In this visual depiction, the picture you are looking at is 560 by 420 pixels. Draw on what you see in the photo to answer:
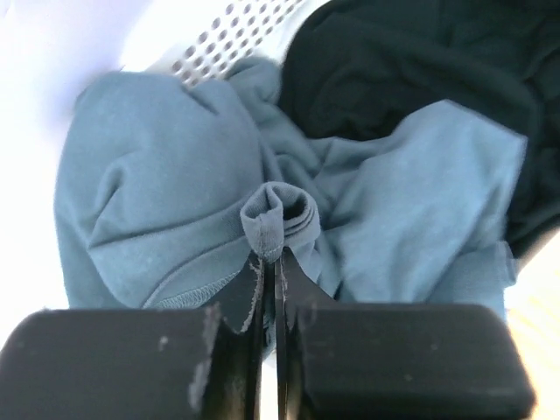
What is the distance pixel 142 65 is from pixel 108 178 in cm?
6.8

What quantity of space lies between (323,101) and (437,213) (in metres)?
0.103

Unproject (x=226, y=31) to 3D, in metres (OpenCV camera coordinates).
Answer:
(-0.033, -0.109, 0.205)

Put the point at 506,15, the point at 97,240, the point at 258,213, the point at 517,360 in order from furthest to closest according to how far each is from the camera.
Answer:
the point at 506,15, the point at 97,240, the point at 258,213, the point at 517,360

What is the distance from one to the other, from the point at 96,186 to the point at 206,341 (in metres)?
0.161

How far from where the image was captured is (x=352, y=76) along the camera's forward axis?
22.2 cm

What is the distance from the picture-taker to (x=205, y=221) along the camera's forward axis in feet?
0.520

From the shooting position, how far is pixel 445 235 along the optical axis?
0.176 meters

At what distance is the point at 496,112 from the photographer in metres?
0.214

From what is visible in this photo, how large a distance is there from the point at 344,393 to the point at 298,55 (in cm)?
23.4

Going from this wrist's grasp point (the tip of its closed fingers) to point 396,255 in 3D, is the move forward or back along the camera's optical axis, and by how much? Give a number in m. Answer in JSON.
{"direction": "forward", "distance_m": 0.032}

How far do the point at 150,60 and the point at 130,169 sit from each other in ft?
0.220

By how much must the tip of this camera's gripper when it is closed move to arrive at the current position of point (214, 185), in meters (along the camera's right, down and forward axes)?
(-0.029, -0.031, 0.017)

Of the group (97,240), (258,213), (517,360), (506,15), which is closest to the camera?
(517,360)

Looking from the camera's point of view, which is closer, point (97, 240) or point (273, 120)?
point (97, 240)

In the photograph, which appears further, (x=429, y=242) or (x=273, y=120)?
(x=273, y=120)

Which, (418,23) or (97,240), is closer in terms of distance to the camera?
(97,240)

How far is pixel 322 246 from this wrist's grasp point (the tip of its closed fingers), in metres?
0.050

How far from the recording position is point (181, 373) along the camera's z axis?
3.0cm

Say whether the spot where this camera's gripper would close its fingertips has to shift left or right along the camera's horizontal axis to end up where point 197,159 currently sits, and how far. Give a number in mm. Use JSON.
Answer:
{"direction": "left", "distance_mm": 37}

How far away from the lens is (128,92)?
0.170 m

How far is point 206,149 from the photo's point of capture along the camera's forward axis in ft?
0.561

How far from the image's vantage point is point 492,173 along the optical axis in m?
0.171

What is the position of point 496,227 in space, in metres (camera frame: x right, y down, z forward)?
(0.114, 0.009, 0.180)

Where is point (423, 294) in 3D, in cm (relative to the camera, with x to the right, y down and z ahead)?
(7.6, 4.4, 18.1)

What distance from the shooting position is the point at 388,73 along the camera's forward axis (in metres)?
0.220

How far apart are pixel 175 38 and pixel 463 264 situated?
0.642 feet
